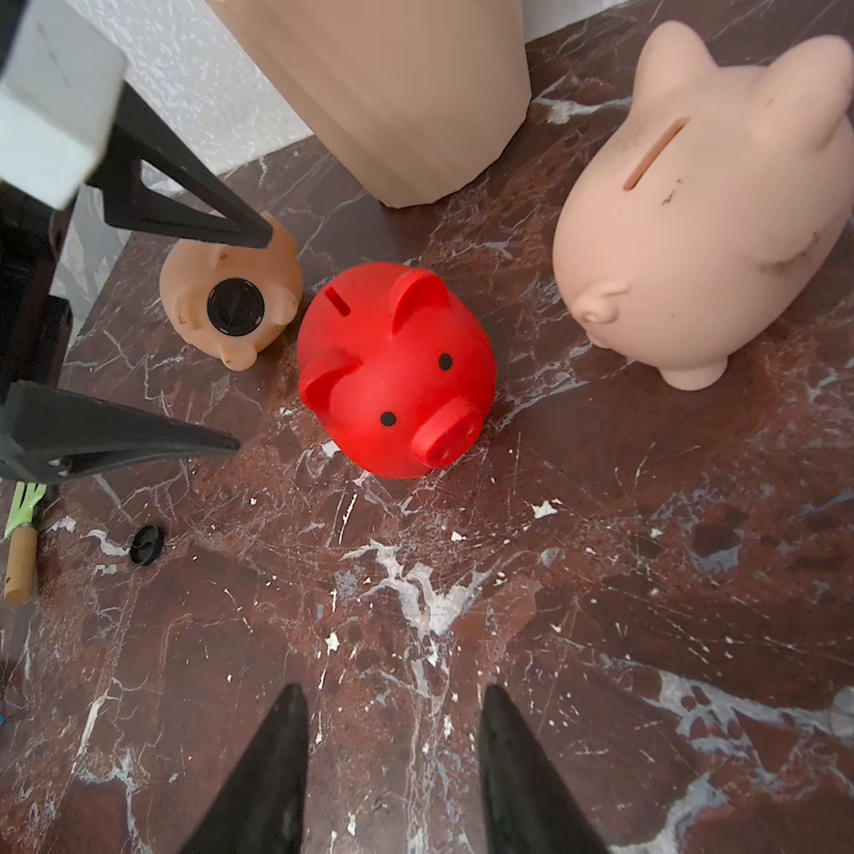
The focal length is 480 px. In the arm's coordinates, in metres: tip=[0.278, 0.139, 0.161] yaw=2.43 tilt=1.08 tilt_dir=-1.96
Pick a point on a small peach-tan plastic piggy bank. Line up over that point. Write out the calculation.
Small peach-tan plastic piggy bank: pixel (704, 215)
Spot straight below the gripper: (571, 721)
Offset right in the picture ≈ 0.094 m
Offset up in the picture ≈ 0.147 m
Picture right, in the arm's axes = (cos(yaw), sin(yaw)) = (cos(2.43), sin(2.43)) = (-0.757, 0.653)
Picture up, in the arm's axes = (-sin(yaw), cos(yaw)) = (-0.653, -0.757)
Move = offset right * picture right + offset up * picture up = 0.094 * (-0.757, 0.653) + 0.147 * (-0.653, -0.757) = (-0.167, -0.050) m
Target = tip + move = (0.278, 0.139) + (-0.167, -0.050) = (0.111, 0.089) m
Length of the move = sqrt((-0.167)^2 + (-0.050)^2) = 0.174 m
Lined up before the move (within 0.02 m)? 0.174 >= 0.02, so no
